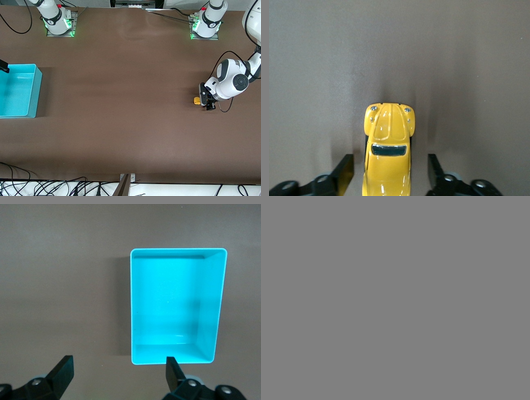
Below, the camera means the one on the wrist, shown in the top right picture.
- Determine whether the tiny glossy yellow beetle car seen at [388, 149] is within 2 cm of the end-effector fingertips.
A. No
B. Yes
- A.
